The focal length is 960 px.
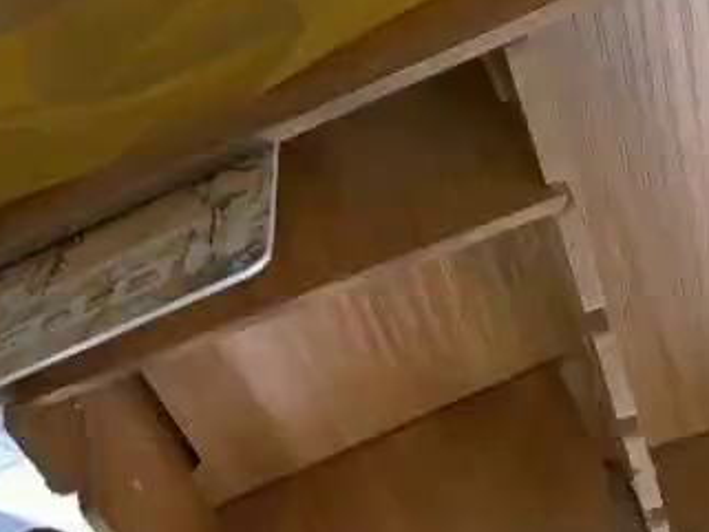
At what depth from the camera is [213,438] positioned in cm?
23.6

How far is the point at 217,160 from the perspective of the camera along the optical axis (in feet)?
0.47

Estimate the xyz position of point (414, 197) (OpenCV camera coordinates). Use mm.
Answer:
(9, -11, 160)

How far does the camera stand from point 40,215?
0.15m

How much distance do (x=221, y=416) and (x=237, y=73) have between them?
10.6 centimetres

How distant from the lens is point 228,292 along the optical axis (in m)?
0.16

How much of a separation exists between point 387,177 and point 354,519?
103 millimetres

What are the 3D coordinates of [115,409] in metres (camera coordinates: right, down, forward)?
(-0.054, 0.032, 0.210)

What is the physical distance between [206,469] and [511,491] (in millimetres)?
75

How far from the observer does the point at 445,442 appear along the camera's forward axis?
0.23m

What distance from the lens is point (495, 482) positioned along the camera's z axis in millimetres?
223

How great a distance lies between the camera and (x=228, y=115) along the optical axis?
0.15 meters

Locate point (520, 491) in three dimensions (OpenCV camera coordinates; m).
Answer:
(0.036, 0.051, 0.220)

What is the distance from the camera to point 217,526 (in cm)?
24.4

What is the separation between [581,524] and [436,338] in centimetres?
5.1

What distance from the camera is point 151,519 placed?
0.21m

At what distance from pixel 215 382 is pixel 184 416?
0.044ft

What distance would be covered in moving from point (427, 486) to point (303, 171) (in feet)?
0.31
